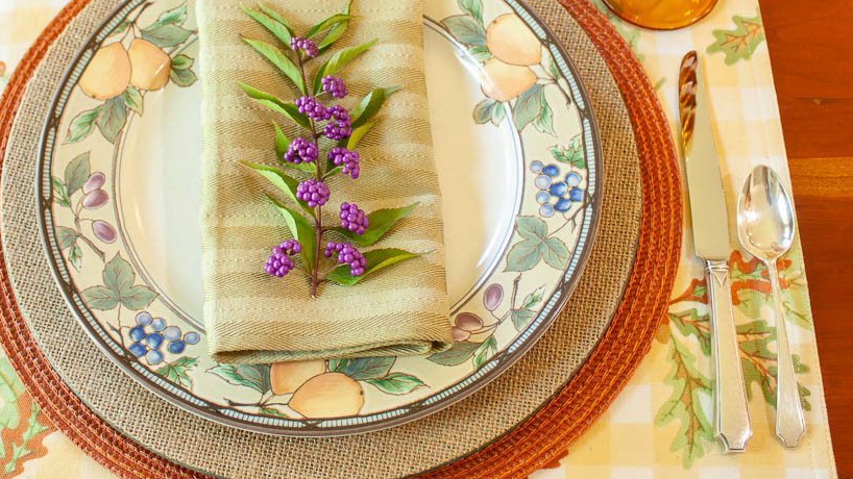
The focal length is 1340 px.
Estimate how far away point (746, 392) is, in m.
0.64
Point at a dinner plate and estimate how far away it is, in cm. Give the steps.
Pixel: (479, 170)
Endpoints: (41, 228), (600, 174)
Size in pixels = sqrt((600 - 41)**2 + (228 - 174)**2) = 562 px
Physical size ~ 27.2 cm
Distance from the camera = focal length * physical size / size in pixels = 1340 * 27.2 / 562 = 64.9 cm
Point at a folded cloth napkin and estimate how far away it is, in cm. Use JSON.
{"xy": [250, 136], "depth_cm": 64.3}
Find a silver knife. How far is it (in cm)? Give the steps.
Pixel: (713, 251)
Endpoints: (691, 51), (738, 451)
Size in pixels = sqrt((738 - 691)**2 + (451 - 51)**2) = 403 px
Physical size ~ 19.7 cm
Distance from the camera = focal length * physical size / size in pixels = 1340 * 19.7 / 403 = 65.5 cm
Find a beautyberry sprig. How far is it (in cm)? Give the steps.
Pixel: (320, 154)
Endpoints: (274, 10), (339, 283)
Size in pixels = sqrt((339 - 274)**2 + (283 - 10)**2) = 281 px
Physical size ~ 13.2 cm
Distance from the camera = focal length * physical size / size in pixels = 1340 * 13.2 / 281 = 62.9 cm
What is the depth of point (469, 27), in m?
0.69
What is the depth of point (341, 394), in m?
0.61
